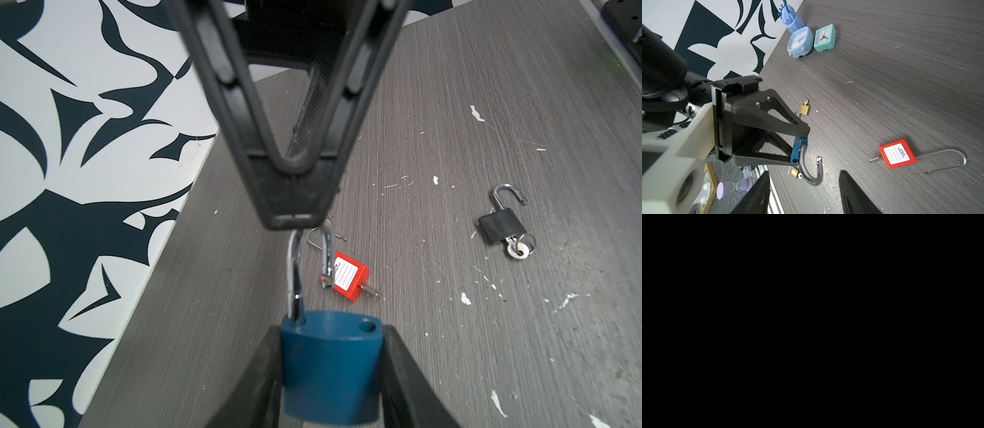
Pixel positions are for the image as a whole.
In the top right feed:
Relative to where the hand is now, is the light blue alarm clock seen at 800,41 left or right? -> left
How far the fingers are from the smaller brass padlock seen at 794,172 (mm)? Digits only. -> 278
Give the up/down error between the gripper's forward axis and the light blue alarm clock seen at 800,41, measured in the wrist camera view. Measure in mm. -> up by 94
TCP to the teal clock seen at 825,38, side/vertical/depth components (mm)? -> right by 65, then up by 103, then forward by 361
Are you pointing at the small key seen at 805,101 closely enough that the miss is under 45 mm? -> No.
What's the left-right separation from the fingertips to the red padlock seen at 897,153 (mm)? -> right by 167
